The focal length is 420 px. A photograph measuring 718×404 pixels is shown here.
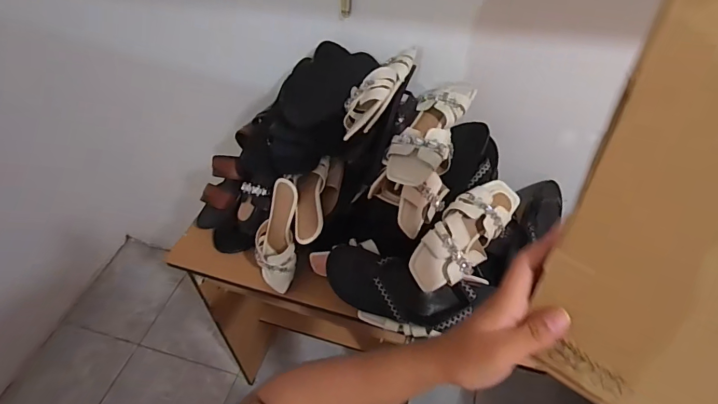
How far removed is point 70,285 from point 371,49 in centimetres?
122.8

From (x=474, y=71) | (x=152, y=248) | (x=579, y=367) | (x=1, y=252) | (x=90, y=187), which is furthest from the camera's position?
(x=152, y=248)

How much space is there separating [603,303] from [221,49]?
64.13 inches

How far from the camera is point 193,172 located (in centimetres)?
174.1

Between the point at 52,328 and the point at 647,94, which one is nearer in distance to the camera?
the point at 647,94

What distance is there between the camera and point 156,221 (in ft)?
5.451

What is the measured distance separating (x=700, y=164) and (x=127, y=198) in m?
1.627

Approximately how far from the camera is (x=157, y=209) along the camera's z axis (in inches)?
64.80

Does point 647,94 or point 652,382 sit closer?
point 647,94

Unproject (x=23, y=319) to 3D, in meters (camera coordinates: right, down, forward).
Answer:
(-1.001, 0.349, 1.240)

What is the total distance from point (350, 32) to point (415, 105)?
0.219 m

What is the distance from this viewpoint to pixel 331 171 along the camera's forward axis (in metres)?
0.781

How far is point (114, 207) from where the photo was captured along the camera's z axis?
4.738 feet

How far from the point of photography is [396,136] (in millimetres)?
745

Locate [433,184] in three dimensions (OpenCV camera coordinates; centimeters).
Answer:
(13.4, -3.1, 74.2)

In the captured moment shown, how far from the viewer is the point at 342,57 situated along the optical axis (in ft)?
2.813

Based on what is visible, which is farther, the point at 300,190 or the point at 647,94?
the point at 300,190

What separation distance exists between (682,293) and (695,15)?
0.496ft

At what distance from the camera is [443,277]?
715mm

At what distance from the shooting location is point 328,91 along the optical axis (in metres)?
0.800

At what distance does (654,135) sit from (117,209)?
5.214 ft

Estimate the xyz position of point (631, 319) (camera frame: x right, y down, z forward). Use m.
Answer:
(0.172, 0.074, 0.263)

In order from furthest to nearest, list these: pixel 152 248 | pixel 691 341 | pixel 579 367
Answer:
pixel 152 248, pixel 579 367, pixel 691 341
